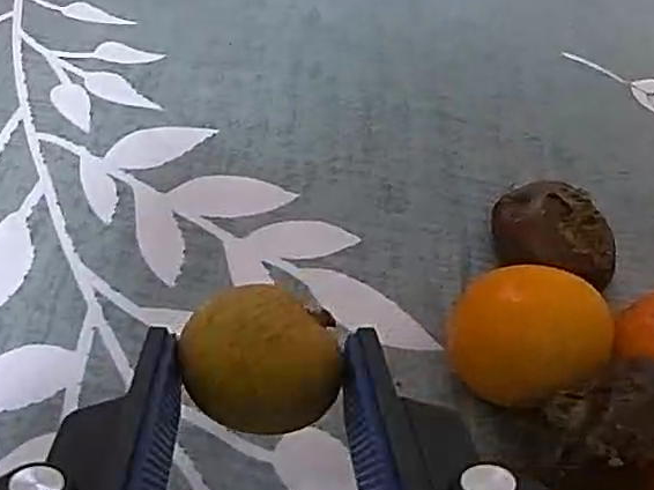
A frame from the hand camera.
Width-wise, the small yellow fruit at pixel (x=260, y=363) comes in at 0.028m.
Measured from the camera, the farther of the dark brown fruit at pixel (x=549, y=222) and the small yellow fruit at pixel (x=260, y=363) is the dark brown fruit.
